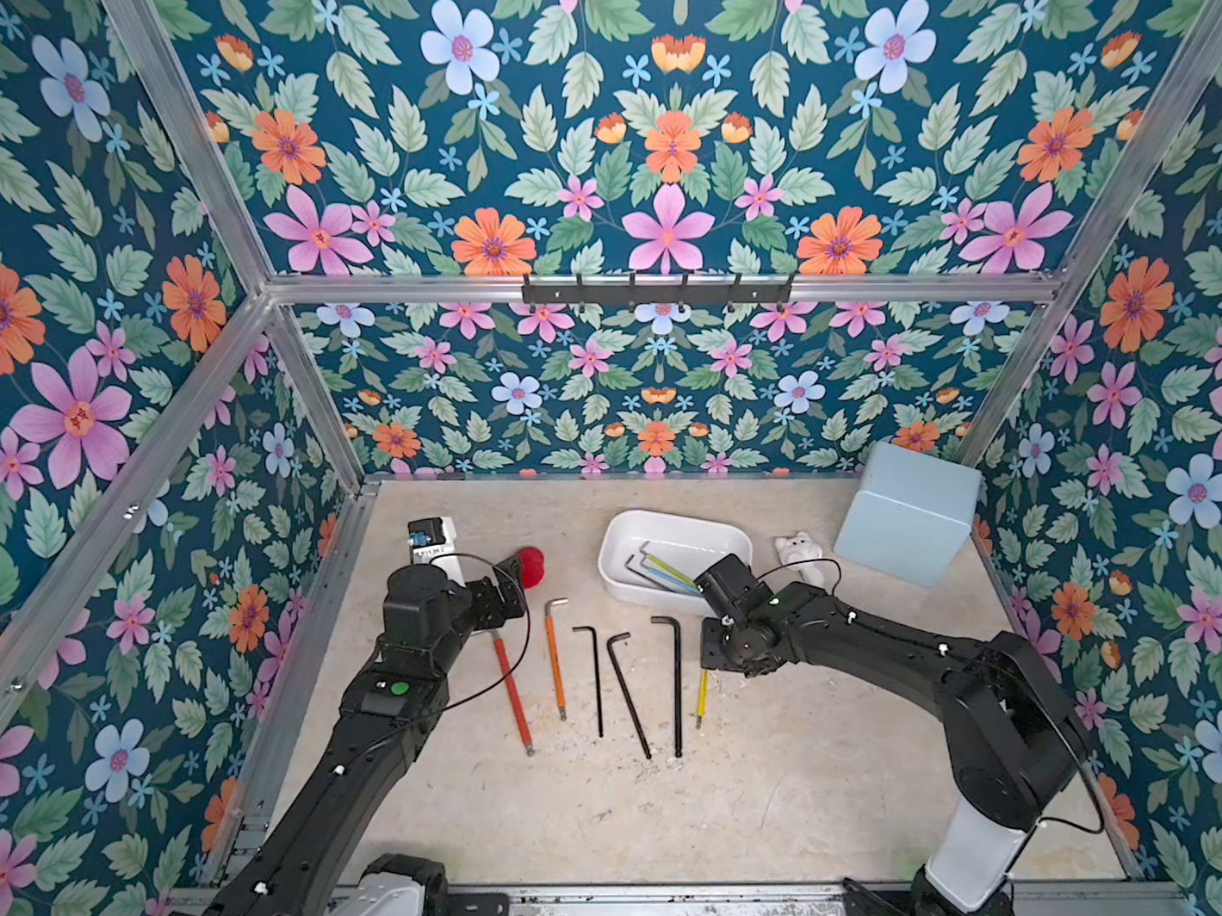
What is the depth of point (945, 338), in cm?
103.7
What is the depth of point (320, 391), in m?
1.098
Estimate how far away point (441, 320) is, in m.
1.005
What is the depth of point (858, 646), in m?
0.583
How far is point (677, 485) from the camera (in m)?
1.225
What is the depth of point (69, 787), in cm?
64.9
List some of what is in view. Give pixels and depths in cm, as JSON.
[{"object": "small silver hex key", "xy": [627, 564], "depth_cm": 109.6}, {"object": "medium black hex key", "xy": [626, 689], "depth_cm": 95.2}, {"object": "thin black hex key", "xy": [574, 628], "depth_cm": 101.7}, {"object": "large black hex key", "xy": [679, 723], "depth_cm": 91.2}, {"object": "orange handled hex key", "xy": [558, 600], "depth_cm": 105.0}, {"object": "red handled hex key", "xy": [530, 749], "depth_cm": 89.2}]
